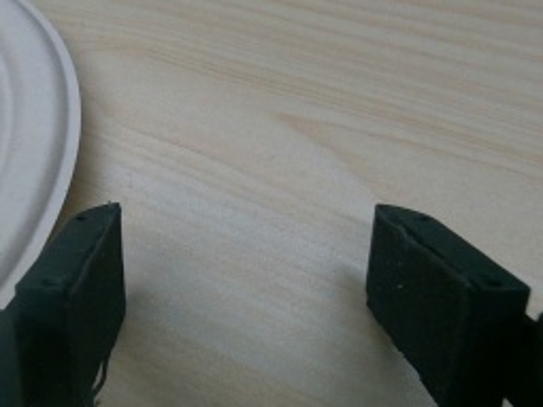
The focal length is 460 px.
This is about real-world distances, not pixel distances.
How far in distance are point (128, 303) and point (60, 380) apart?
0.043 m

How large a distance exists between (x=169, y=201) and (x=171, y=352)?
39 mm

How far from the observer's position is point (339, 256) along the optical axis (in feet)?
0.381

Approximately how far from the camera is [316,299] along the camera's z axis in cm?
11.0

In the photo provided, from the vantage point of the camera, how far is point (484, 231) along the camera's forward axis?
0.124 metres

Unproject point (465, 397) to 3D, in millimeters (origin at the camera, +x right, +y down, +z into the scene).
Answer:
(28, 28, 71)

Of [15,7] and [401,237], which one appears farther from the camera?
[15,7]

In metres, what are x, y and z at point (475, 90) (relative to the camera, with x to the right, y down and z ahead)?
(0.061, -0.034, 0.150)

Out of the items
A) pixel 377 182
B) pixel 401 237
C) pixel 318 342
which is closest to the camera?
pixel 401 237

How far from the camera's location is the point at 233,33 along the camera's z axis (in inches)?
6.10

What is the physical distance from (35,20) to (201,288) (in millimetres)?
100

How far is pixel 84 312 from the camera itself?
6.5 cm

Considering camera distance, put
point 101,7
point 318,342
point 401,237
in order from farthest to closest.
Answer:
point 101,7
point 318,342
point 401,237

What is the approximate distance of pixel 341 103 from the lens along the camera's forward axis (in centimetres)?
14.3

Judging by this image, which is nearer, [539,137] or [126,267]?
[126,267]

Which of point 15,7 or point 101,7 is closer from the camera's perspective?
point 15,7

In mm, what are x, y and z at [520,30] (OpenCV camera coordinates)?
(82, -57, 166)

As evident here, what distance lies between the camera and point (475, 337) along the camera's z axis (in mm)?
68

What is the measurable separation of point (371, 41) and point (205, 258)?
9.4cm

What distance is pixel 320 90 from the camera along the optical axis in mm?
145

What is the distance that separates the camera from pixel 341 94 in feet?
0.473

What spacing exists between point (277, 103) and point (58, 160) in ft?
0.215

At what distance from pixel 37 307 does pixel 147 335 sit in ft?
0.149
